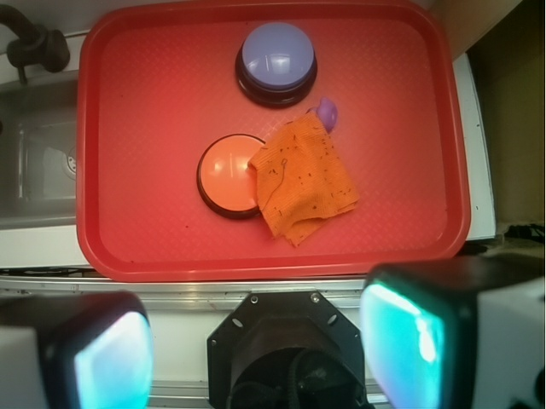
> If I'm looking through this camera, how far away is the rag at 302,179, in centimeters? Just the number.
26
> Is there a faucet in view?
Yes, at the upper left.
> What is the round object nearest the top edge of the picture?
A purple-blue push button with a dark base
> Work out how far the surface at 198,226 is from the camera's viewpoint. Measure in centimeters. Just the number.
30
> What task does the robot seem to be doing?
It seems to be getting ready to handle the items on the red tray, though the exact task isn't clear.
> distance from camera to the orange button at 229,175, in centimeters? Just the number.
27
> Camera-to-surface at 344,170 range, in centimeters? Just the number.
29
